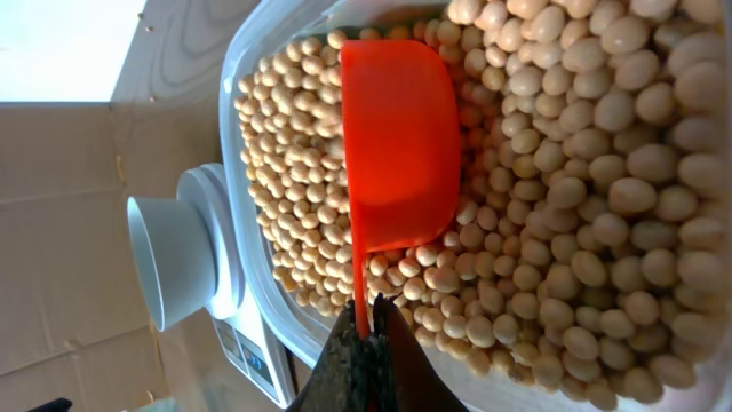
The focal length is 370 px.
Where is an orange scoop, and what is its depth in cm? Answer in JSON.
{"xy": [400, 108], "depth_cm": 9.0}
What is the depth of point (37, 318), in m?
0.859
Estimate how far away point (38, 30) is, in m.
0.535
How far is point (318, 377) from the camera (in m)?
0.066
